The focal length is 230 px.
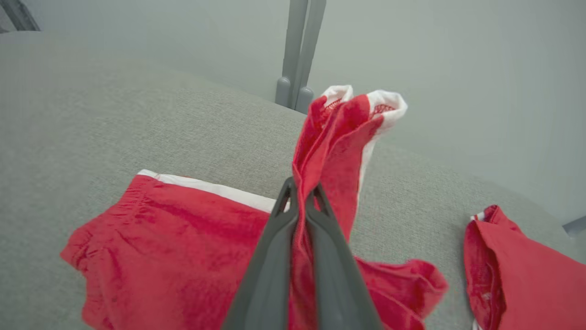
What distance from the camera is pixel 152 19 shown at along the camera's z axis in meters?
0.63

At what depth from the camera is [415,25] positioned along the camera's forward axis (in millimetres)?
439

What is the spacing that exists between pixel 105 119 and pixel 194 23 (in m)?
0.47

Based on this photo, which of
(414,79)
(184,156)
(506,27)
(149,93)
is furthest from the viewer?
(414,79)

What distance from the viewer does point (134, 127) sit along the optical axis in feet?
0.89

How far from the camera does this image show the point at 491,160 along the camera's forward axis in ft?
1.93

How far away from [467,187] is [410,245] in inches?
6.39

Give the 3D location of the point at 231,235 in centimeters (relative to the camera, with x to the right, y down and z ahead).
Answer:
(-4.8, 5.6, 17.6)

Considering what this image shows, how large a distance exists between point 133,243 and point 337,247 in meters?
0.16

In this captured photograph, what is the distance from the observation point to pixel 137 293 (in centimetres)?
13.8

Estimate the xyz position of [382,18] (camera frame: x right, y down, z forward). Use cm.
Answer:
(18.2, -29.3, 44.9)

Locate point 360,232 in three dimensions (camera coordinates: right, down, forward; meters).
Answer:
(0.071, 0.072, 0.239)

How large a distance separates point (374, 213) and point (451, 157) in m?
0.51

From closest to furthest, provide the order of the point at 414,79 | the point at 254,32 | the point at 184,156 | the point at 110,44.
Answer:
the point at 184,156, the point at 414,79, the point at 254,32, the point at 110,44

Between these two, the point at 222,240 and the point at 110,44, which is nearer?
the point at 222,240

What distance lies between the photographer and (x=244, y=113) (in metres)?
0.33

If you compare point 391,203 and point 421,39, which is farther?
point 421,39

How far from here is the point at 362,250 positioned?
228mm

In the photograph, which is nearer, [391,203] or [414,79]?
[391,203]

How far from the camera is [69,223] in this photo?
7.64 inches

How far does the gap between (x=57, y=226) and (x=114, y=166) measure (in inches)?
2.84

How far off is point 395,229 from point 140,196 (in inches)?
9.88

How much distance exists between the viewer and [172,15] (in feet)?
1.98
